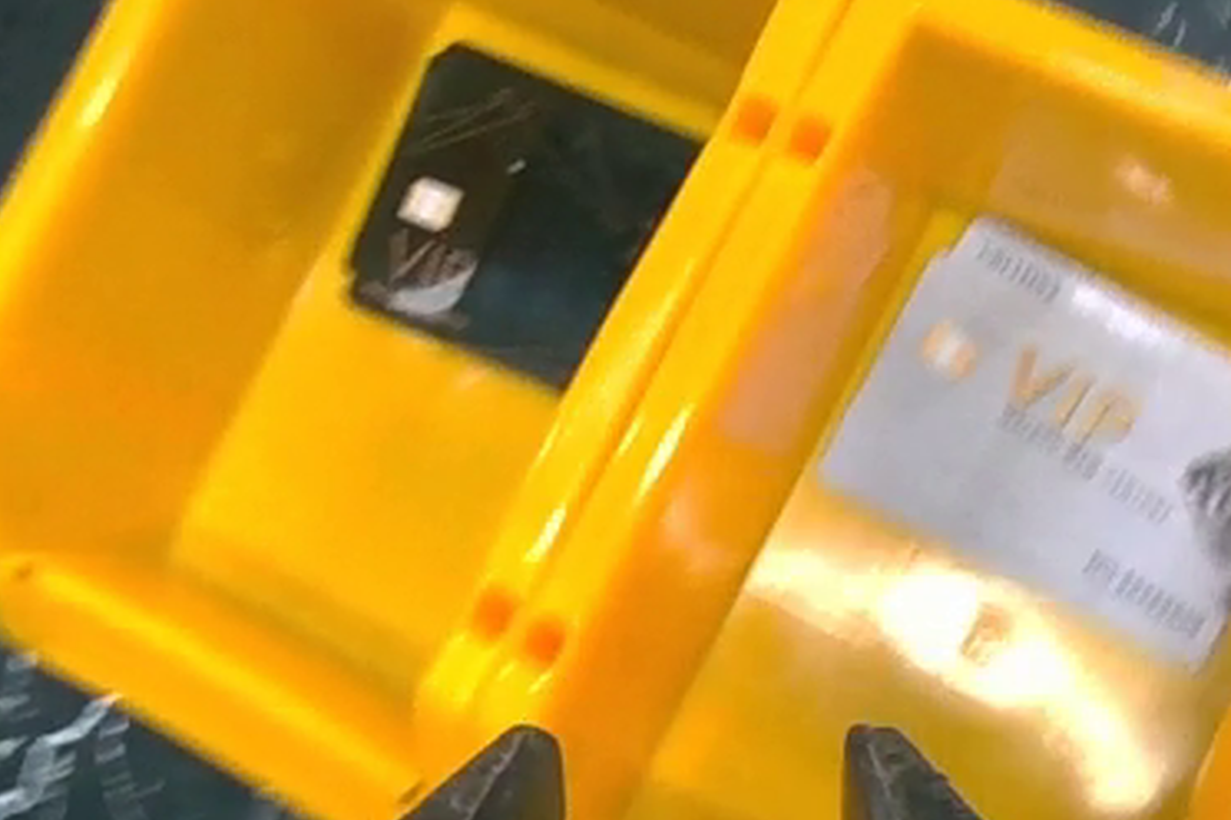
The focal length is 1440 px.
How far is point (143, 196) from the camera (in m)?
0.268
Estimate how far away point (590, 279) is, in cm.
30.6
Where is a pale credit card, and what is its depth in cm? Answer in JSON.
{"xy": [1070, 441], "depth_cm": 28.5}
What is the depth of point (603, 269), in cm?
30.6
